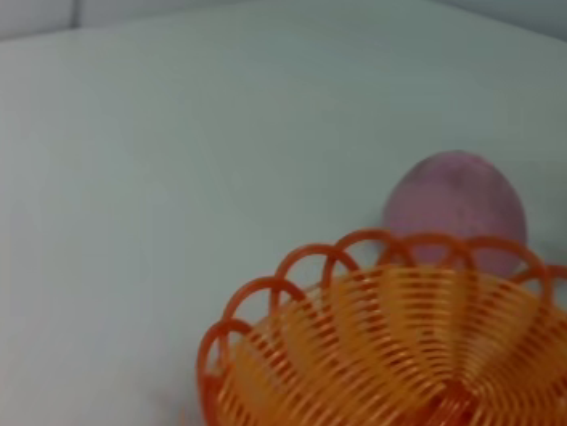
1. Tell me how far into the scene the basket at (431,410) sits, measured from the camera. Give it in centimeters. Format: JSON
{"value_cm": 32.8}
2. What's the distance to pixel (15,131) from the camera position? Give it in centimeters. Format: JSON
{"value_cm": 48.4}
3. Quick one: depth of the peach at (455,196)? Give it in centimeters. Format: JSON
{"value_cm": 40.9}
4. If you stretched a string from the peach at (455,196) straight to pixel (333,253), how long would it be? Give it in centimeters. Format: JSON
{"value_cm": 9.1}
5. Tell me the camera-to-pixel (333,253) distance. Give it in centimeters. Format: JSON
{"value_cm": 33.9}
